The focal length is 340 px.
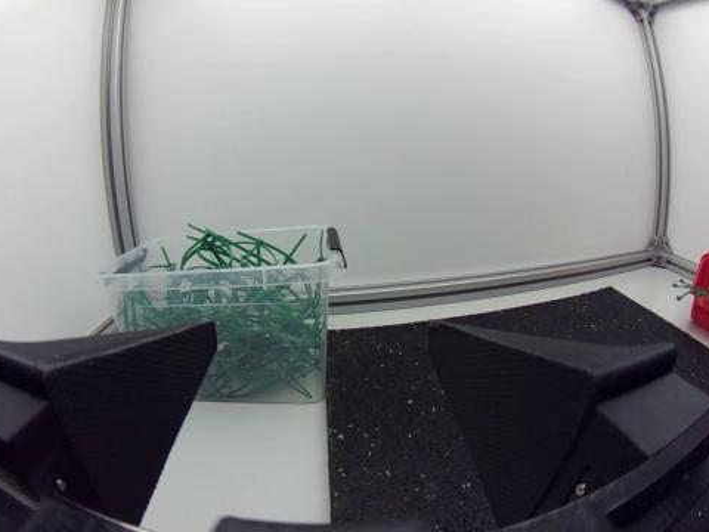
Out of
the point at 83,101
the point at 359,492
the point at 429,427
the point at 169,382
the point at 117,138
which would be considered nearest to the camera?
the point at 169,382

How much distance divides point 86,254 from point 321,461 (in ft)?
1.60

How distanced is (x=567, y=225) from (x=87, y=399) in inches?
32.50

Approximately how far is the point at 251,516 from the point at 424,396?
0.729ft

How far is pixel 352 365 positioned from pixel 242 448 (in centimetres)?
17.9

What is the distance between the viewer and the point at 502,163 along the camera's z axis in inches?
23.57

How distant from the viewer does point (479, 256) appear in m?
0.65

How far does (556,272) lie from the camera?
63.7 cm

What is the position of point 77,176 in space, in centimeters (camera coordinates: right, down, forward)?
(-45.7, -14.2, 40.1)

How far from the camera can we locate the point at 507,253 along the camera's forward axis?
65.7 cm

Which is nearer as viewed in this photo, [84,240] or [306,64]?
[84,240]

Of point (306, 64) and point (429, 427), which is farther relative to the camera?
point (306, 64)

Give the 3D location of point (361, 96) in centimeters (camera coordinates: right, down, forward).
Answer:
(1.7, -29.6, 53.7)

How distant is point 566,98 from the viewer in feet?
1.86

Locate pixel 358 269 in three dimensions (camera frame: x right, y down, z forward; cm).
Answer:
(0.7, 0.7, 63.3)

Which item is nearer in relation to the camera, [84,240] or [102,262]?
[84,240]

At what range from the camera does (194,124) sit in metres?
0.52

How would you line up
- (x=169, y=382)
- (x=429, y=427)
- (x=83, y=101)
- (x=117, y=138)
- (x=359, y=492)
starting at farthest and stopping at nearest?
(x=117, y=138), (x=83, y=101), (x=429, y=427), (x=359, y=492), (x=169, y=382)

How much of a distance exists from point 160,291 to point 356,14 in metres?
0.56

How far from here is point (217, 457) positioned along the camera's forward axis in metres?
0.28

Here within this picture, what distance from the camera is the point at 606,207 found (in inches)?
25.83

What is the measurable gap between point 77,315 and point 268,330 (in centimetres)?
35.8

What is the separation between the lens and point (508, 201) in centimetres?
62.4
